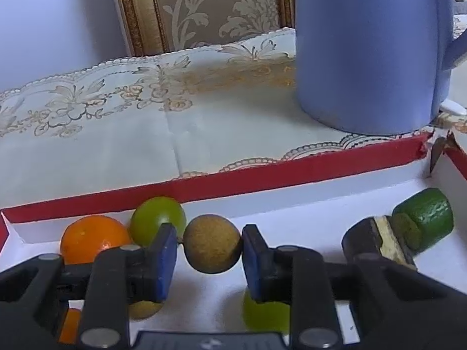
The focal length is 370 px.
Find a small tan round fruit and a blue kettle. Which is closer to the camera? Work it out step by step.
Small tan round fruit: pixel (211, 240), depth ≈ 13.5 cm
Blue kettle: pixel (377, 47), depth ≈ 25.9 cm
Depths: 13.5 < 25.9
Answer: small tan round fruit
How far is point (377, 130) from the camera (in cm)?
29.5
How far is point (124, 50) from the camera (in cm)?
84.2
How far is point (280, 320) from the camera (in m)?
0.153
